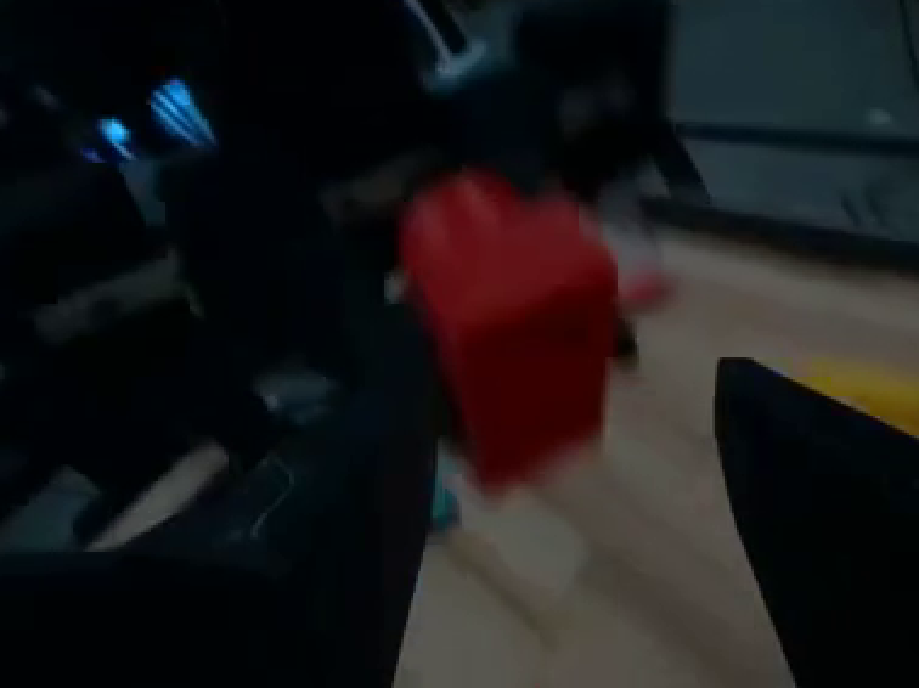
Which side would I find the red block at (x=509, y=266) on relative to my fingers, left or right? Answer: left
